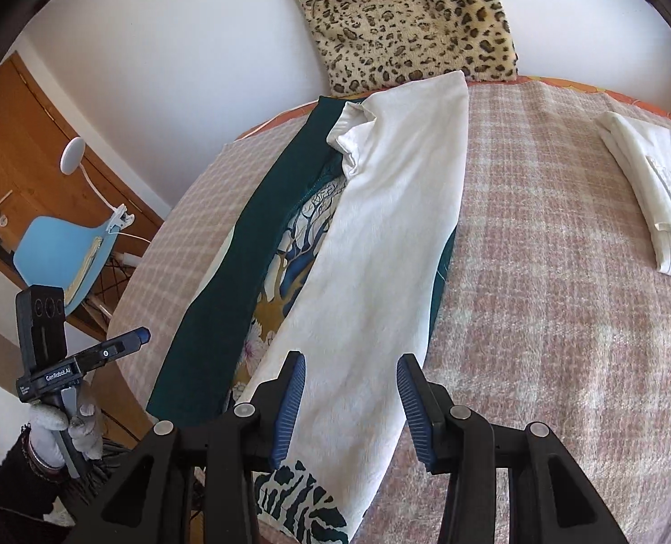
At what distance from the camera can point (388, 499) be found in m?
0.113

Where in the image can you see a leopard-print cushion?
(412, 23)

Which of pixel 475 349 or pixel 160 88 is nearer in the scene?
pixel 475 349

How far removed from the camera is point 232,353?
212 millimetres

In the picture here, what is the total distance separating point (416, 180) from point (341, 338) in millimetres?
153

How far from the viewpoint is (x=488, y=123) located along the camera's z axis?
0.814 ft

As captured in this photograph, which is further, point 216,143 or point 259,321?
point 216,143

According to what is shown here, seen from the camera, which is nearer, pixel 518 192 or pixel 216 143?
pixel 518 192

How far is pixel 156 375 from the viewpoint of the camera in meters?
0.262

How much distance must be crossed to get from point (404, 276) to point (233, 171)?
0.445 m

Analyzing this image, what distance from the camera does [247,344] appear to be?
21.8 centimetres

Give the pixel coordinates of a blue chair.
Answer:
[69,253]

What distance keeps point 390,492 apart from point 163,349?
0.292m

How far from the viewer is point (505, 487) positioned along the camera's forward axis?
0.089 meters

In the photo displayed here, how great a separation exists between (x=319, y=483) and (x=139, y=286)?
0.488 meters

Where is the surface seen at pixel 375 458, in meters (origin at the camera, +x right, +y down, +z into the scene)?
(0.021, 0.102, 0.126)

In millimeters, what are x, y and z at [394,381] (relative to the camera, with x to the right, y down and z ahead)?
(34, 64, 150)

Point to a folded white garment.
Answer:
(659, 190)

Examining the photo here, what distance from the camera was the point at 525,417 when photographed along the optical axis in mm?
106

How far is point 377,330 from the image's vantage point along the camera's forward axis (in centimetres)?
17.2
